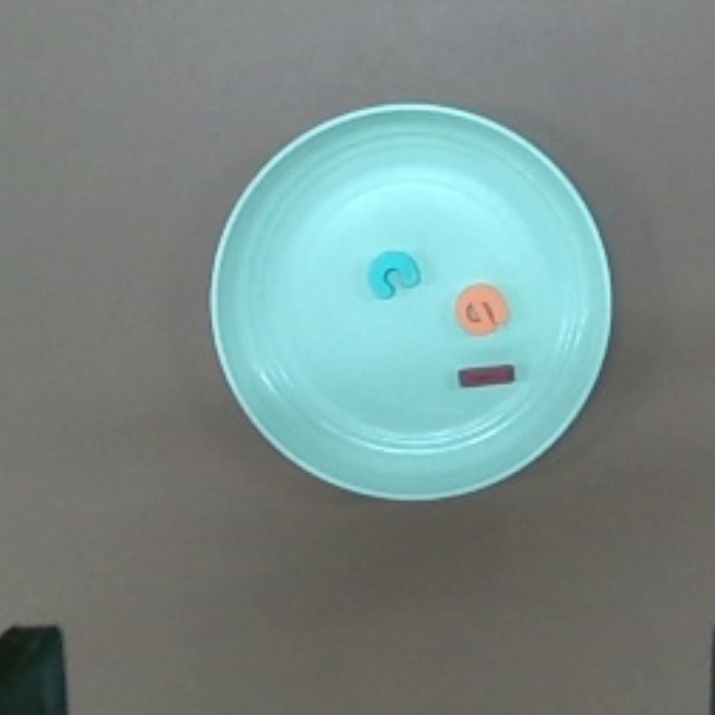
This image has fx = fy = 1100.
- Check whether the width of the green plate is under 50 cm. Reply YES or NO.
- YES.
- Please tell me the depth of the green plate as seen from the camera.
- Approx. 55.9 cm.
